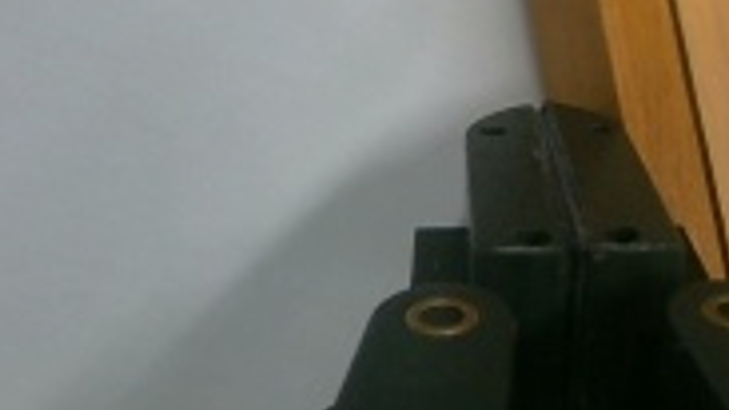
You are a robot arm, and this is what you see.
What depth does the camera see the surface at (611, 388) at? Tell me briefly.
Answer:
0.081 metres.
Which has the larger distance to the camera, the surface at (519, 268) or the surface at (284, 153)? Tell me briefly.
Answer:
The surface at (284, 153) sits farther back.
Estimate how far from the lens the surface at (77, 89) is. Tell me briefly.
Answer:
The surface at (77, 89) sits about 0.105 metres away.
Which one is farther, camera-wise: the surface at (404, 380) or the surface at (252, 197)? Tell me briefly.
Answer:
That would be the surface at (252, 197).
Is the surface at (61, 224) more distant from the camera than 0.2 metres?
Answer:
No
